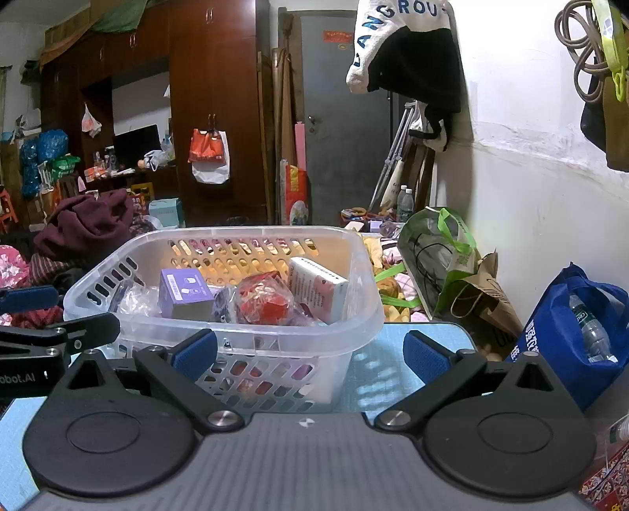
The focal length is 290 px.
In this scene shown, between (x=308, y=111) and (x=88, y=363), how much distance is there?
2.559 m

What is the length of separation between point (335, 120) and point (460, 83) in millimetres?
1523

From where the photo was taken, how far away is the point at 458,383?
6.9 cm

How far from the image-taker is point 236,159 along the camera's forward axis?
7.114 feet

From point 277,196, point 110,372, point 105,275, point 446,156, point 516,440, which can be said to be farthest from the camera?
point 277,196

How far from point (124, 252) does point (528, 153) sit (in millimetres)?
909

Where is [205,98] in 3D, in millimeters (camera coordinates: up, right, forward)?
(1300, -841, 1948)

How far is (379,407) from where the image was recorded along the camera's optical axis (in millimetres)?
255

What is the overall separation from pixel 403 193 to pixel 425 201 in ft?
0.421

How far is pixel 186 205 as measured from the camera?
2340 millimetres

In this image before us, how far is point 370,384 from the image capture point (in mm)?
283

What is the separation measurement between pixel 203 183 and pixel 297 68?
1299 millimetres

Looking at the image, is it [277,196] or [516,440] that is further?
[277,196]

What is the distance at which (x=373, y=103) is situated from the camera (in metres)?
2.227

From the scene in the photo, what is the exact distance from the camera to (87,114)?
2.009 metres

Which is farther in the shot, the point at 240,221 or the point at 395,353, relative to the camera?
the point at 240,221

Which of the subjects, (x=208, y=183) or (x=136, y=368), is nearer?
(x=136, y=368)

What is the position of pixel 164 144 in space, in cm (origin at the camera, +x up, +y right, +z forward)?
(110.4, -137.5, 232.6)

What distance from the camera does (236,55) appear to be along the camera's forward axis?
1.788m

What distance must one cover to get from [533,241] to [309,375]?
729 millimetres

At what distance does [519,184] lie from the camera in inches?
25.96

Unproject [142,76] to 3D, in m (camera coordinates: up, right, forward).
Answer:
(1.888, -1.716, 2.157)

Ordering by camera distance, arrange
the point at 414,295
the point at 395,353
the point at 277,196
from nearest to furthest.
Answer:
1. the point at 395,353
2. the point at 414,295
3. the point at 277,196
